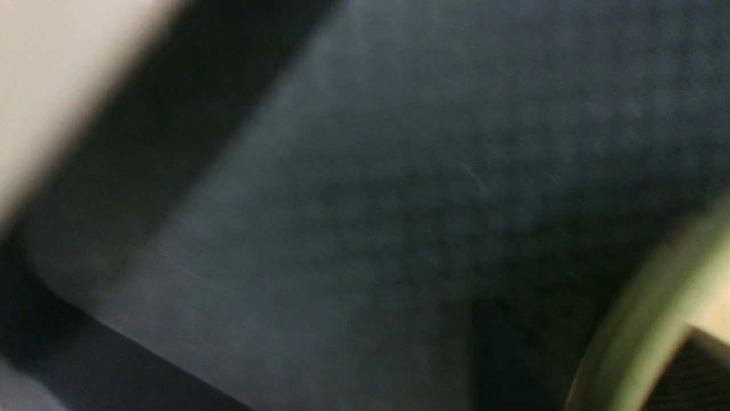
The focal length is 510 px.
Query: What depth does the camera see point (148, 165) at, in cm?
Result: Maybe 13.0 cm.
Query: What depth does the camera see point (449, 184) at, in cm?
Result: Maybe 14.6 cm.
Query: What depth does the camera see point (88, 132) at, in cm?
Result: Maybe 12.6 cm.
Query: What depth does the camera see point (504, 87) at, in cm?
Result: Maybe 14.0 cm.
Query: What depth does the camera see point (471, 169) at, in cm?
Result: Maybe 14.5 cm.
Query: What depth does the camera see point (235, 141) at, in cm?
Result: Maybe 13.3 cm.
